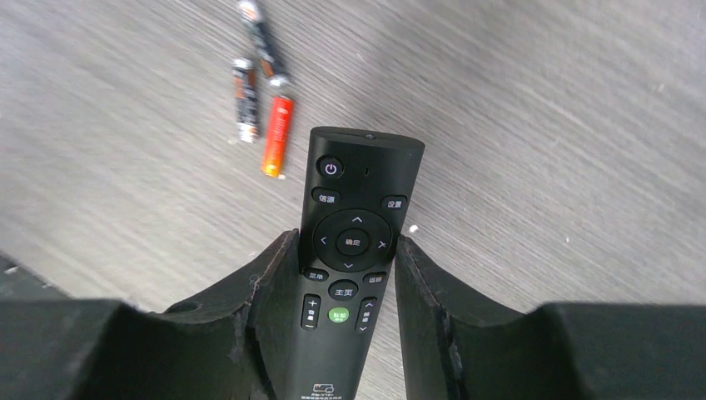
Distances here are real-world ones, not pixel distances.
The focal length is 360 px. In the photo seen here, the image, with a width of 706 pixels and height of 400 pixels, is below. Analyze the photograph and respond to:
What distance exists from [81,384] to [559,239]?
0.686 feet

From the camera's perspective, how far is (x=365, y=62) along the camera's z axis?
18.1 centimetres

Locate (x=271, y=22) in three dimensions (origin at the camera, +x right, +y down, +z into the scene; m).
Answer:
(-0.043, -0.091, 0.183)

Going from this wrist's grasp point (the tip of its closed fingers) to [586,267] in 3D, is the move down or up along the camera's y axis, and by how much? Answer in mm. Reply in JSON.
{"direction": "down", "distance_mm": 19}

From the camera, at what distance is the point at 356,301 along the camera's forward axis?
15.2 cm

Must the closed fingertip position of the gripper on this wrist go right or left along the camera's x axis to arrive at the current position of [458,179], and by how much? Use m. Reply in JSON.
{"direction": "right", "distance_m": 0.058}

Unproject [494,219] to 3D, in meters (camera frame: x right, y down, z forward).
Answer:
(0.075, 0.010, 0.195)

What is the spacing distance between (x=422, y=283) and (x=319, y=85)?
131 mm

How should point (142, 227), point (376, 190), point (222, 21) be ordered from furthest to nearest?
point (142, 227) > point (222, 21) > point (376, 190)

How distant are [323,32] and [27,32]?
0.574 feet

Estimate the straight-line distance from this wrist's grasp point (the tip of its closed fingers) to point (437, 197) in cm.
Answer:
7.0

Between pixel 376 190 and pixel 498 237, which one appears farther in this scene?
pixel 498 237

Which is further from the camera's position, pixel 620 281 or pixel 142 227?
pixel 142 227

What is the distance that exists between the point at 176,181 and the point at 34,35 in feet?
0.370

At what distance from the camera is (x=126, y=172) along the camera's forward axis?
0.223 meters

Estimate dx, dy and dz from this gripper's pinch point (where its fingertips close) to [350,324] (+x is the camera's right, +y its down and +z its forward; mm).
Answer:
(1, 37, 9)

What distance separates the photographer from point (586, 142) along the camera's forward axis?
176 mm

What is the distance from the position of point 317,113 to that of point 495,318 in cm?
15.2

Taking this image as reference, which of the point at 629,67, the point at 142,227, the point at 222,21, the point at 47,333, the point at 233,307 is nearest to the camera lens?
the point at 47,333

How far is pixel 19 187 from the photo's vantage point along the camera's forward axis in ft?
0.785

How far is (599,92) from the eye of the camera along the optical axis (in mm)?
169

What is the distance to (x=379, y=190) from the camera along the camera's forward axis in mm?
126

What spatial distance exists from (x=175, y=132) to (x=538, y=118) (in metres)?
0.198

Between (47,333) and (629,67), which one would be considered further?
(629,67)

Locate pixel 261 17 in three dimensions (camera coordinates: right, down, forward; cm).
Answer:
(-4.8, -9.4, 18.2)

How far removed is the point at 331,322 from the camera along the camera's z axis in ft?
0.516

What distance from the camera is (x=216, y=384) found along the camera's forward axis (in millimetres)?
62
